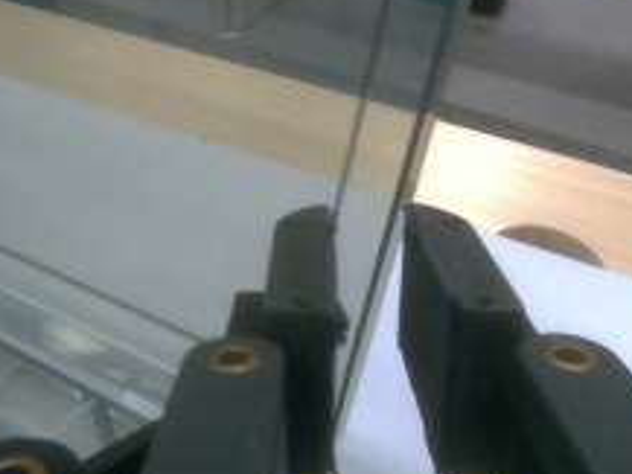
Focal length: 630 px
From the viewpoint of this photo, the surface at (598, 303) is 22.3 cm away.
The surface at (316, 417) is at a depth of 7.8 cm.
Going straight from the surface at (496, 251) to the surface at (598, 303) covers 3.9 cm.
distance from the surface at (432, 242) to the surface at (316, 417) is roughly 3.1 cm
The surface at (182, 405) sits 6.2 cm from the camera.
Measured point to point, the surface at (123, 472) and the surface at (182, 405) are 0.9 cm apart.
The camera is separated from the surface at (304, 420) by 7.8 cm.
